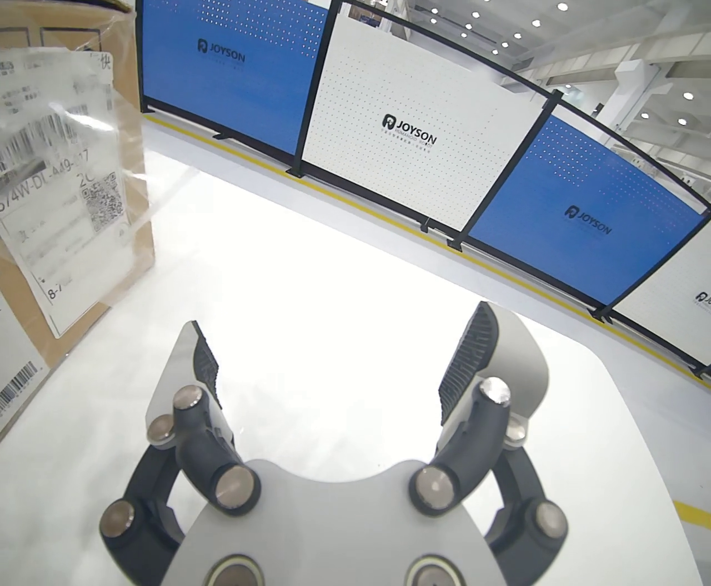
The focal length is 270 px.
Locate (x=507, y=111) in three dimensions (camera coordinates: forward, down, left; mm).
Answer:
(1340, -981, -841)

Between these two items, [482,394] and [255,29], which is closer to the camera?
[482,394]

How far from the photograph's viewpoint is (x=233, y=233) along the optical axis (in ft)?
0.92

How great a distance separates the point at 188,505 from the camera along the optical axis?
12.7cm

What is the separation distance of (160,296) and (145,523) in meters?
0.18

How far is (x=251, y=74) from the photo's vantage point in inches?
61.28

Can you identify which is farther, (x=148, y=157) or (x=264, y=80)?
(x=264, y=80)

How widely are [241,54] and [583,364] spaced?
2153 mm

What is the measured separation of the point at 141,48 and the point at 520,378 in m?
2.73

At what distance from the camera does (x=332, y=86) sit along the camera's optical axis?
57.72 inches

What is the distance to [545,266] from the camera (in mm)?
1852

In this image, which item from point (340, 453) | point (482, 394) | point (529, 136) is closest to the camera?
point (482, 394)

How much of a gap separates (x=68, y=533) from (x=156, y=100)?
2.64 metres

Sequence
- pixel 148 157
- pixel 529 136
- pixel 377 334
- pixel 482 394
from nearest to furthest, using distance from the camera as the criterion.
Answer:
pixel 482 394, pixel 377 334, pixel 148 157, pixel 529 136

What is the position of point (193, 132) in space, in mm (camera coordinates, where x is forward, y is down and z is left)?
(1977, -1252, 1194)

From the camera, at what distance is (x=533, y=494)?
0.226 ft

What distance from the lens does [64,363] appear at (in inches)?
5.80

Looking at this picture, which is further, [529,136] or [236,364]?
[529,136]

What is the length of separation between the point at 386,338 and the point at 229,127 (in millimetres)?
2153

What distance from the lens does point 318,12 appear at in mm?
1282

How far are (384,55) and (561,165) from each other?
118.0cm

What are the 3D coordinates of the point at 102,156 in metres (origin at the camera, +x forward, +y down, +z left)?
(0.130, -0.073, 0.127)

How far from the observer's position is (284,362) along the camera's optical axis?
0.642 ft
